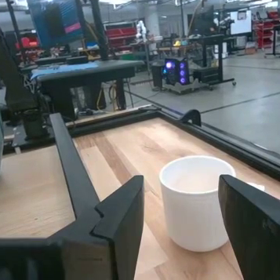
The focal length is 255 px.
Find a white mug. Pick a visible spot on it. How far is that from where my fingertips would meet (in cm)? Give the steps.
Where the fingertips would meet: at (181, 183), depth: about 10.9 cm
White mug: at (197, 202), depth: about 26.9 cm
Forward = object depth - fingertip depth = 26.9 - 10.9 = 16.0 cm
Right of the fingertips: about 3.2 cm
Down from the fingertips: about 4.8 cm
Straight-line distance = sqrt(forward^2 + right^2 + down^2) = sqrt(16.0^2 + 3.2^2 + 4.8^2) = 17.0 cm
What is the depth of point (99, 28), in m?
1.507
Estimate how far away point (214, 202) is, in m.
0.270
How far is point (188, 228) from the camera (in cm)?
29.0
